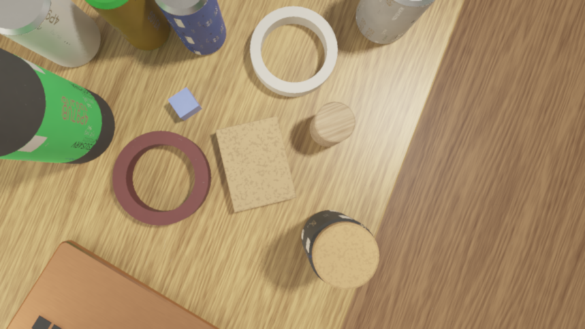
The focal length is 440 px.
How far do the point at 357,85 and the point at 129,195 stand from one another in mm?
291

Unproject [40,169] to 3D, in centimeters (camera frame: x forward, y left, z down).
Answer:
(50.6, 29.1, 0.6)

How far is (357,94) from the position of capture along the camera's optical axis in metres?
0.524

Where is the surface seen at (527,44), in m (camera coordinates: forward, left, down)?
(1.242, -0.666, -0.339)

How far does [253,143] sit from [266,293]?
176 mm

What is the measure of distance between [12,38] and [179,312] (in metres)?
0.325

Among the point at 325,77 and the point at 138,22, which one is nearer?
the point at 138,22

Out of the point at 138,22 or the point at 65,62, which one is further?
the point at 65,62

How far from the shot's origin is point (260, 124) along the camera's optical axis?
49.5cm

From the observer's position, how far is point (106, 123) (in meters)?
0.484

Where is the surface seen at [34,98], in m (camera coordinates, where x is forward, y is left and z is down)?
(0.339, 0.199, -0.051)

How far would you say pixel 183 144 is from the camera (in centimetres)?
49.0

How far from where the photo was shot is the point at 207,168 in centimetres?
49.4

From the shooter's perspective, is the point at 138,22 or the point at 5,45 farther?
the point at 5,45

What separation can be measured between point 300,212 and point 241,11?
249 millimetres

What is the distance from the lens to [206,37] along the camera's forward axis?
0.458 m

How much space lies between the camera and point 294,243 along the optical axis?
515 millimetres

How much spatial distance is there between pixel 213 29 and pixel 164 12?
65 mm

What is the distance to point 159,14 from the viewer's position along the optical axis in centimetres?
46.5

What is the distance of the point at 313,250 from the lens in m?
0.389

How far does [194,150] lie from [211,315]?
0.192 meters
